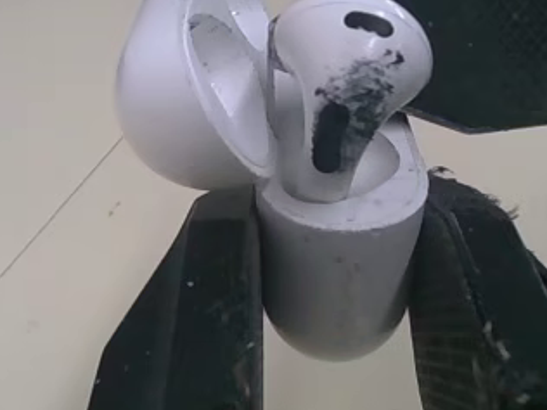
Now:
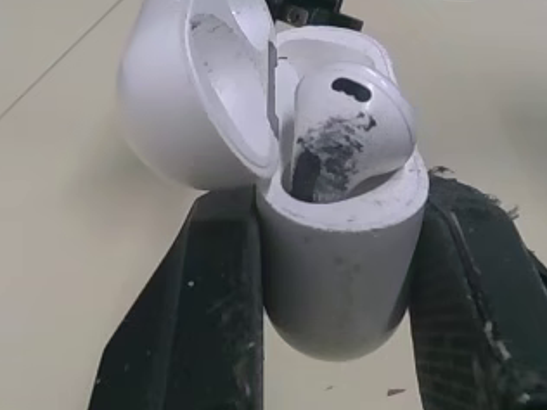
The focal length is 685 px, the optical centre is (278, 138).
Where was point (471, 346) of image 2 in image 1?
on the gripper
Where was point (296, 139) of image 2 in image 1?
moved
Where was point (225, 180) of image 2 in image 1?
on the gripper
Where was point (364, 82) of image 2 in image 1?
moved
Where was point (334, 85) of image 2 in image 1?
moved
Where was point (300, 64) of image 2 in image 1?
moved
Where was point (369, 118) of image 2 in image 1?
moved
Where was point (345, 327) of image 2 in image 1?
on the gripper
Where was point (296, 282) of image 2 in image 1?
on the gripper
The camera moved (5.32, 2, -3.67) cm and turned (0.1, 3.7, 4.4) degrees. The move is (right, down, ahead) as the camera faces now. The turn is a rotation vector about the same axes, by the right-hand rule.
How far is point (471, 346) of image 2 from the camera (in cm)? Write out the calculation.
In image 1: it moves with the camera, so can't triangulate
Estimated depth ≈ 6.5 cm
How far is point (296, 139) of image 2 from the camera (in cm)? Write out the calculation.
In image 1: it moved, so can't triangulate
Estimated depth ≈ 7.8 cm
